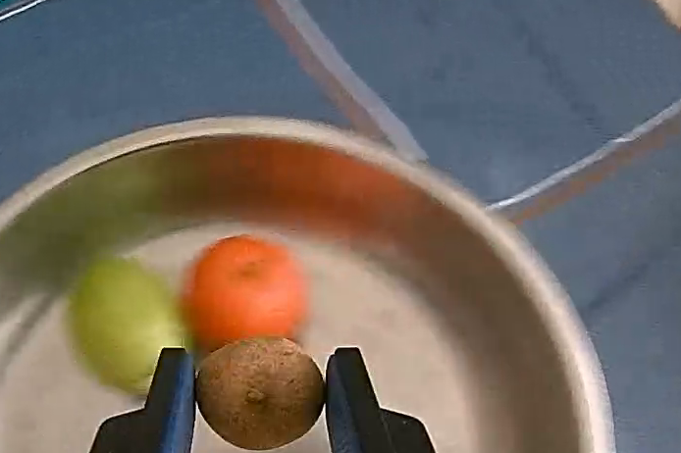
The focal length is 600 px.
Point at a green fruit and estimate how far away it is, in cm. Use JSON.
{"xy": [125, 335], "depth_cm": 18.0}
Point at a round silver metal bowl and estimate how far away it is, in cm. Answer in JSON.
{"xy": [542, 284], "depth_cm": 17.1}
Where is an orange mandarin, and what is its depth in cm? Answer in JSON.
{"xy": [247, 289], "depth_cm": 18.4}
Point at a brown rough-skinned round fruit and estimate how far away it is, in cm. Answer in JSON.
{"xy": [259, 392], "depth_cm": 11.6}
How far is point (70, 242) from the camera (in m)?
0.217
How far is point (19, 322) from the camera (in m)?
0.212
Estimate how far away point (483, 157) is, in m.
0.230
